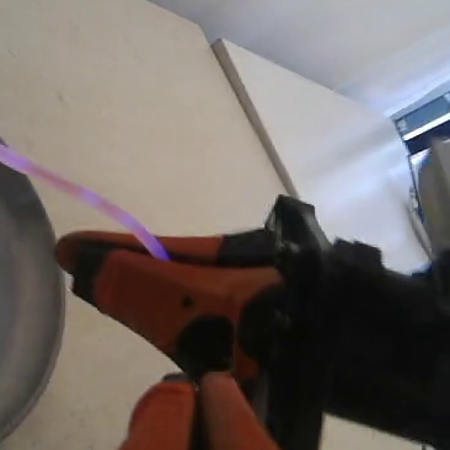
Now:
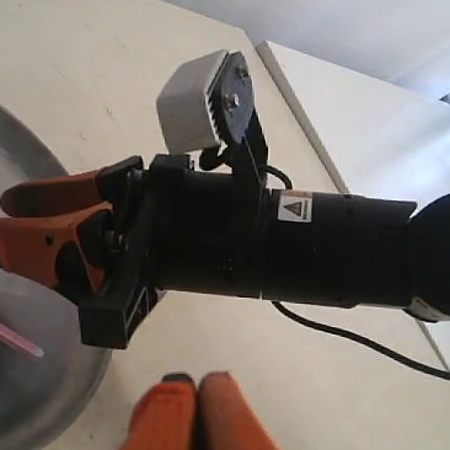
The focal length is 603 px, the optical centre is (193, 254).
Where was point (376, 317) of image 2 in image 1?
hidden
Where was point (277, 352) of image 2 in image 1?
hidden
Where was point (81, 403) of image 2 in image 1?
[24, 409]
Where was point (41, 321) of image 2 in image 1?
out of view
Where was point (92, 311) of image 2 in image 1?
moved
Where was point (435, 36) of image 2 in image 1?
[382, 49]
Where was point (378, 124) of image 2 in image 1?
[326, 132]
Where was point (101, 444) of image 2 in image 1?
out of view
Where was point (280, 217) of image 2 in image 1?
moved
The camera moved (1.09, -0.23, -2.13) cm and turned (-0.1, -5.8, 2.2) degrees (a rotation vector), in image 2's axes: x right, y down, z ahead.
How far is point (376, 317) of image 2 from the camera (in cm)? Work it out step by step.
In image 1: hidden, so can't triangulate
Depth by eye ≈ 76.1 cm
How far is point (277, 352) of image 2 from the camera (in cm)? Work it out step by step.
In image 1: hidden, so can't triangulate
Depth by eye ≈ 54.9 cm
